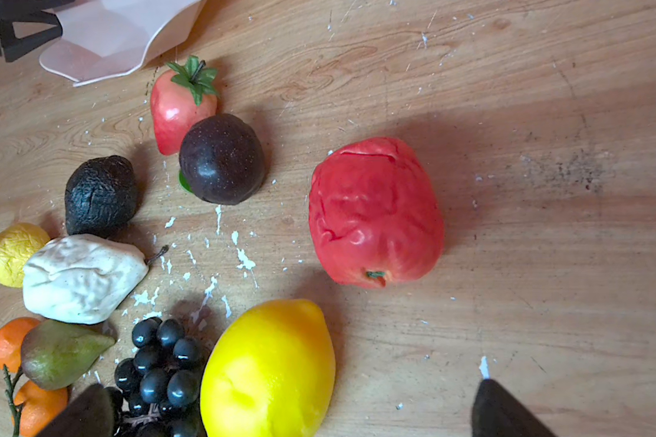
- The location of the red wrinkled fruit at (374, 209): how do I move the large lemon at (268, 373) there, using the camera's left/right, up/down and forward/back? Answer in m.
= right 0.050; up 0.077; back 0.012
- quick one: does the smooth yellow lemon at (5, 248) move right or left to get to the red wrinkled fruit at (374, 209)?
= right
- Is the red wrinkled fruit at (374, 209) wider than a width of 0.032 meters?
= Yes
